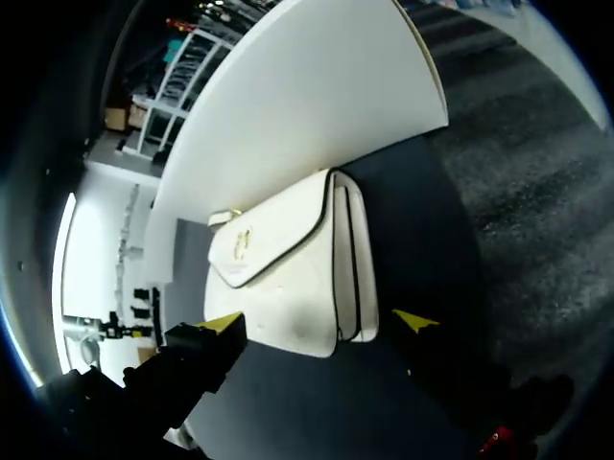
Input: Tell me how far into the scene the surface at (367, 78) sits, measured from the camera. Tell me briefly.
Output: Roughly 10.5 cm.
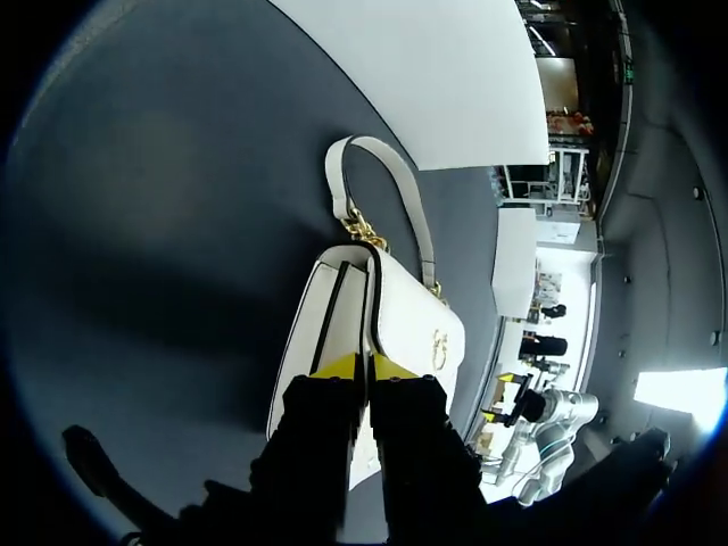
Input: Tell me how far into the scene the small gold clasp at (439, 345) sits, measured from the camera. Tell me briefly.
Output: Roughly 17.5 cm.
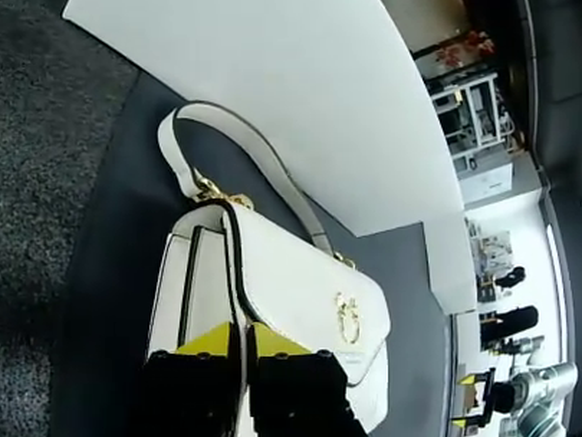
Input: Tell me how far into the scene the surface at (158, 62) sits, measured from the camera. Tell me briefly.
Output: Roughly 16.4 cm.
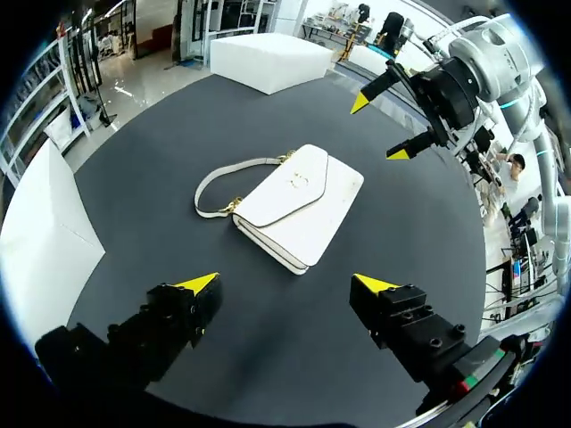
Input: Tell me how far into the scene the surface at (351, 186) sits, measured from the camera. Tell me briefly.
Output: Roughly 31.0 cm.
